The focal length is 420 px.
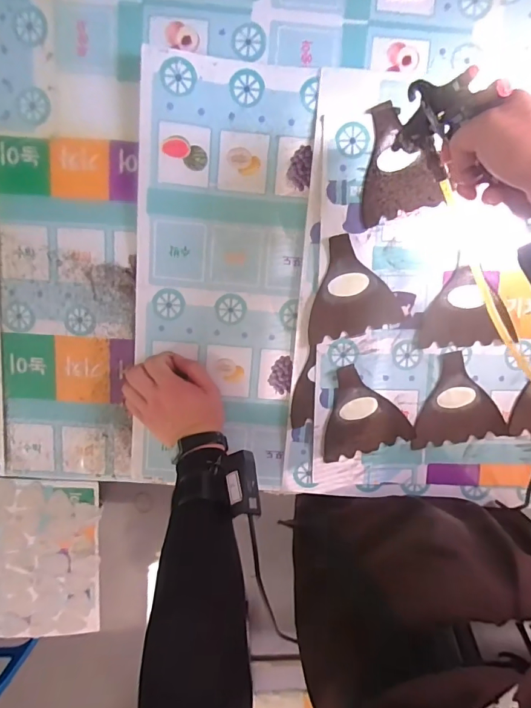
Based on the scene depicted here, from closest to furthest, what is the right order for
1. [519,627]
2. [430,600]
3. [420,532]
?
[519,627], [430,600], [420,532]

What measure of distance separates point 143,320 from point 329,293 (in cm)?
24.0

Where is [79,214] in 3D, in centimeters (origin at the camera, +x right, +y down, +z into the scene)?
(-23.1, -17.3, 52.6)

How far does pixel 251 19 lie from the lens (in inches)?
19.06

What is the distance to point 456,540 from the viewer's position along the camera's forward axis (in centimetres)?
44.5

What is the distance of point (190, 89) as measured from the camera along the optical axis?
0.48m

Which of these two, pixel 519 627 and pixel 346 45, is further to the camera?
pixel 346 45

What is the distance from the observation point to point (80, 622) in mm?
1042

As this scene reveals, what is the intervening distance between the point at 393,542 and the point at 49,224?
0.56m

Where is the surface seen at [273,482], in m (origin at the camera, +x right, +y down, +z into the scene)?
(0.010, 0.178, 0.589)

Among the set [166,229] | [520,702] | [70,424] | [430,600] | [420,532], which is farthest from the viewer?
[70,424]

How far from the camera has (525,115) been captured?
30.7 cm

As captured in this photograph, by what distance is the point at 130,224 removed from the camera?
533mm

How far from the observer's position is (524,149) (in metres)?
0.30

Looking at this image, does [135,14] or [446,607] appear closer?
[446,607]

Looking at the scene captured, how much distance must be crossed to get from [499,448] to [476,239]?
0.917 ft

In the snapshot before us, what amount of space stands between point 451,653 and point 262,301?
0.40 meters

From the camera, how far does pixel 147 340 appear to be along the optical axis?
21.76 inches

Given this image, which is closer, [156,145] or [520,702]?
[520,702]

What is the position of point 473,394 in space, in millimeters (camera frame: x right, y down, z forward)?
(274, 53, 558)

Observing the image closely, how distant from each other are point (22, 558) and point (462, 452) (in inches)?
39.95

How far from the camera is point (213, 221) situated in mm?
523

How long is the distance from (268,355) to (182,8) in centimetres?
41.2
